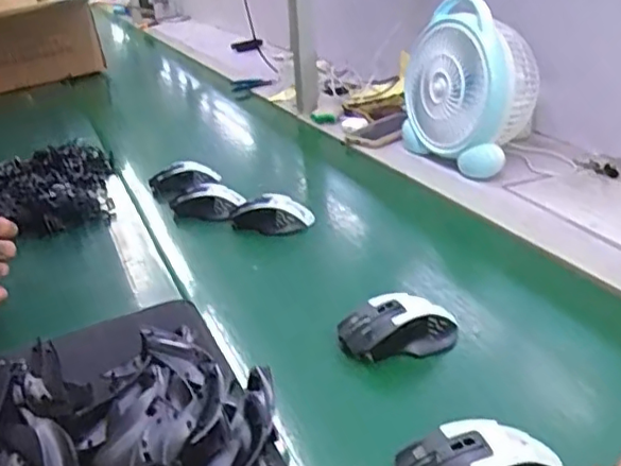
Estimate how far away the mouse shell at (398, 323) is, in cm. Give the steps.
Edge pixels: (337, 332), (456, 320)
Real size: about 11.6 cm
Size in the image = sqrt((456 - 337)^2 + (332 - 320)^2) = 120 px
Focal length: about 650 px
Depth = focal length * real size / size in the image = 650 * 11.6 / 120 = 62.8 cm
